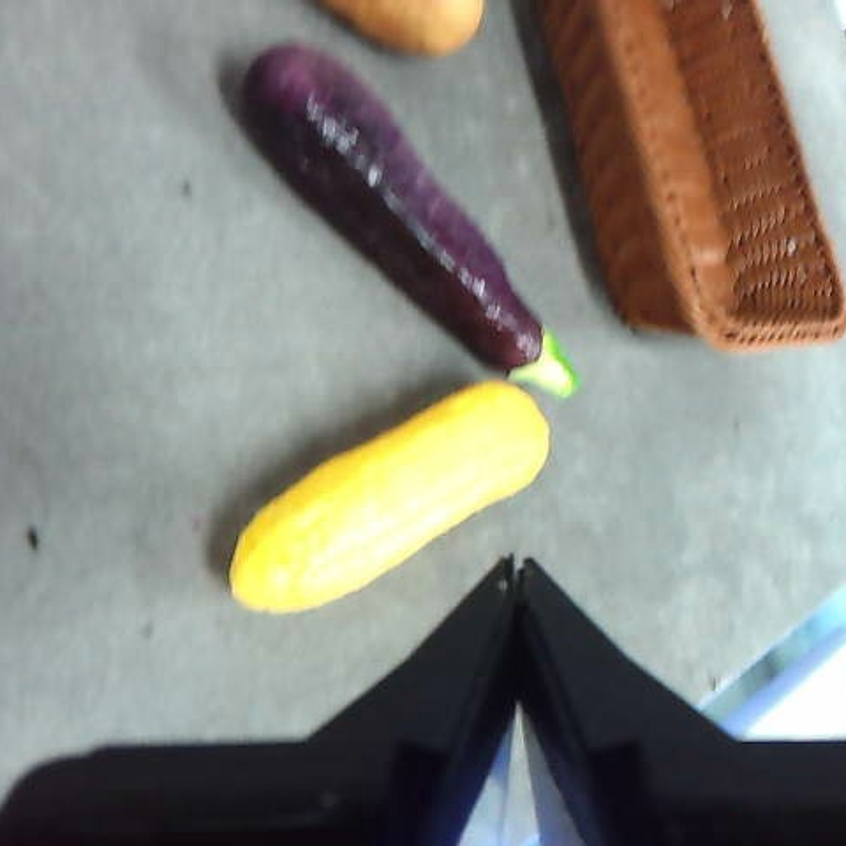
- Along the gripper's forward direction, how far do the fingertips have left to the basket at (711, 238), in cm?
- Approximately 40.2 centimeters
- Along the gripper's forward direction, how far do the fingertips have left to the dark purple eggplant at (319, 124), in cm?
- Approximately 16.9 centimeters
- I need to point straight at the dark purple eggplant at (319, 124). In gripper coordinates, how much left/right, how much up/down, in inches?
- Left: 2.5 inches and up: 2.8 inches
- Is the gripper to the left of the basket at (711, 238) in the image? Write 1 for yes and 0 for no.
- 1
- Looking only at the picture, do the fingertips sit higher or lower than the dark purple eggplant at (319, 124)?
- Lower
